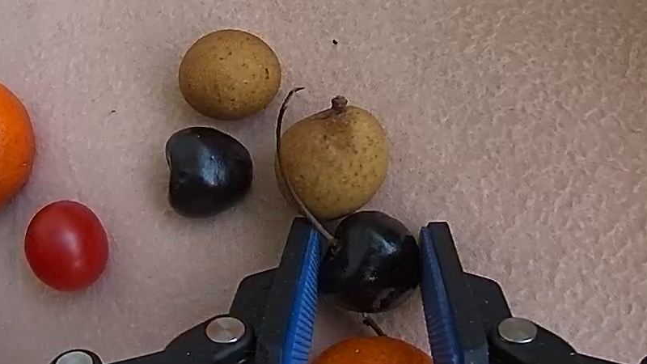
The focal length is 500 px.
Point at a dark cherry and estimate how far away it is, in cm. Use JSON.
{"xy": [209, 162], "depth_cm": 12.0}
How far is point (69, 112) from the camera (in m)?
0.139
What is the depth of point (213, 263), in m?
0.125
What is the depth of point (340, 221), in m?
0.128
